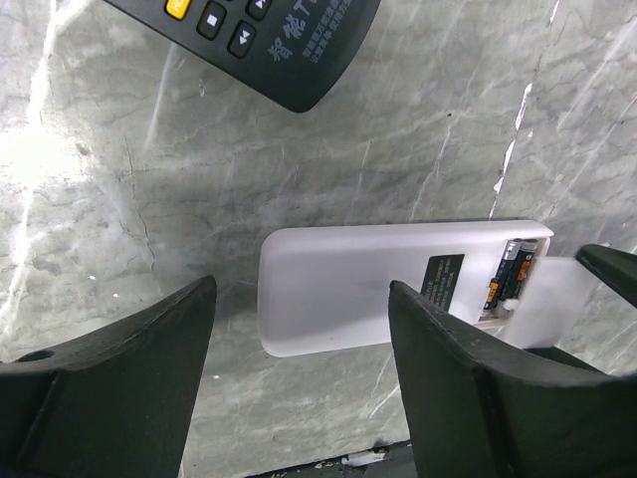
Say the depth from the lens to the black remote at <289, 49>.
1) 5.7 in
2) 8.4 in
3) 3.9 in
3)
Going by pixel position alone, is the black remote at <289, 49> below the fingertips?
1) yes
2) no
2)
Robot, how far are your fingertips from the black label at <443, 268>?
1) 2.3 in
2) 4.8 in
1)
